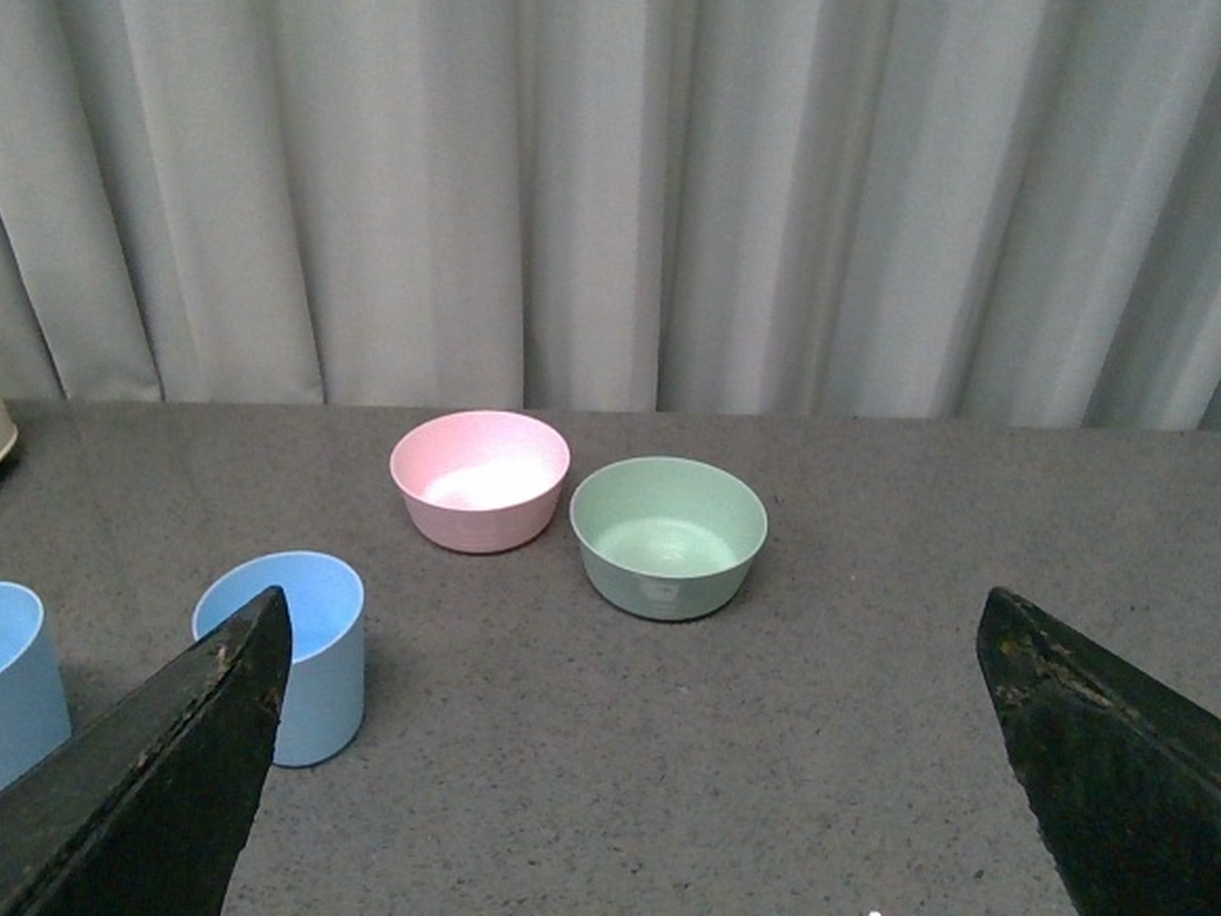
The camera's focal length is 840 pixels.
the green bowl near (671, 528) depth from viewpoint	22.2 in
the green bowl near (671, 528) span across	4.5 in
